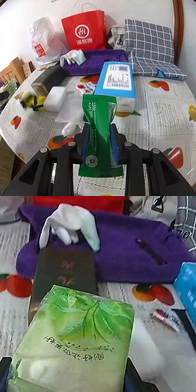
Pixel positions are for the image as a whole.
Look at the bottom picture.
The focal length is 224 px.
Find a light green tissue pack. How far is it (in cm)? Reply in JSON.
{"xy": [73, 355], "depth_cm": 10.2}
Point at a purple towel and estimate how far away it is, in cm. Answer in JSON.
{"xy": [124, 249], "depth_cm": 44.6}
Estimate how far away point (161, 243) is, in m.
0.481
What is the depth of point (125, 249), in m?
0.447
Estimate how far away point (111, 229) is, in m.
0.501
